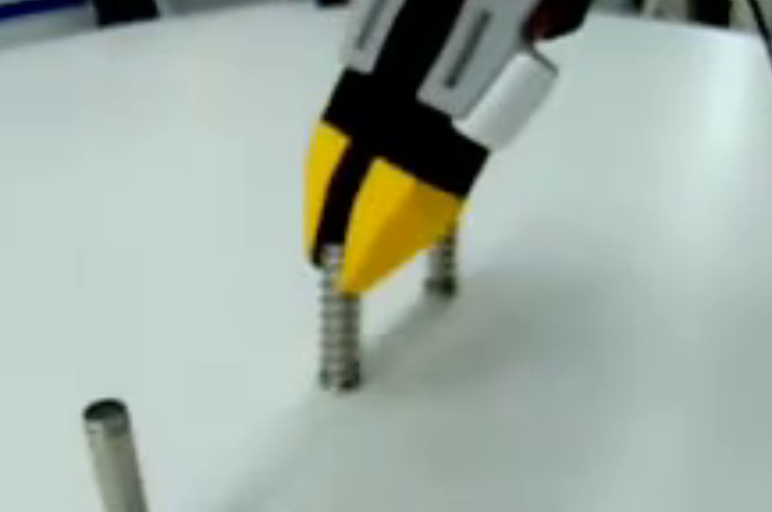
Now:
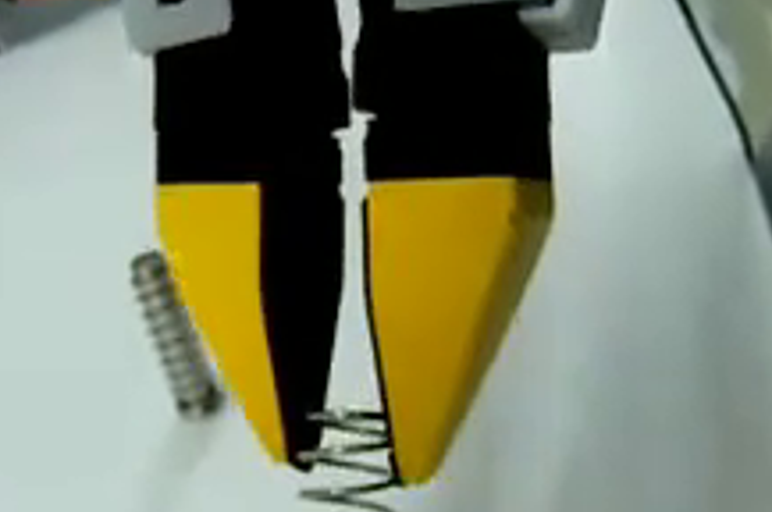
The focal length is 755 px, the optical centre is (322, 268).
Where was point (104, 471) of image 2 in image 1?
[240, 415]
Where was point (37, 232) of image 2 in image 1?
[194, 195]
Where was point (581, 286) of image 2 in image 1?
[684, 369]
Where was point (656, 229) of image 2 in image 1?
[756, 339]
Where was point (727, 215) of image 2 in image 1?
out of view
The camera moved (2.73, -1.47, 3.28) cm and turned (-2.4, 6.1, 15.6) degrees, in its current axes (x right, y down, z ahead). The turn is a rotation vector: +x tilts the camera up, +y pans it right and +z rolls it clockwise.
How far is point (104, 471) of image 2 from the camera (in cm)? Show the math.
Same point in image 1: (240, 415)
Lens distortion: too large to triangulate
Depth by eye ≈ 23.4 cm
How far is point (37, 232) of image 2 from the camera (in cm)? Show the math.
Same point in image 1: (194, 195)
Lens distortion: too large to triangulate
Depth by eye ≈ 42.9 cm
